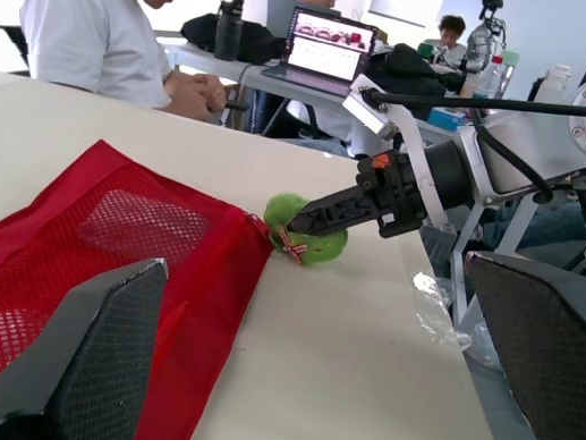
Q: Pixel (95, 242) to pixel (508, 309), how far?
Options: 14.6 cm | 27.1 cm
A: 27.1 cm
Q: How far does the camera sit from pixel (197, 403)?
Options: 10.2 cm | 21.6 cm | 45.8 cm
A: 21.6 cm
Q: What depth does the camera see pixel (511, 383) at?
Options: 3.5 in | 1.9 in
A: 3.5 in
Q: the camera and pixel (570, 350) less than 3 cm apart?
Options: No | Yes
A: No
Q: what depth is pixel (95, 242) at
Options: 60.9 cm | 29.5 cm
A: 29.5 cm
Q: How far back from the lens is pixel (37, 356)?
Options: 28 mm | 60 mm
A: 60 mm
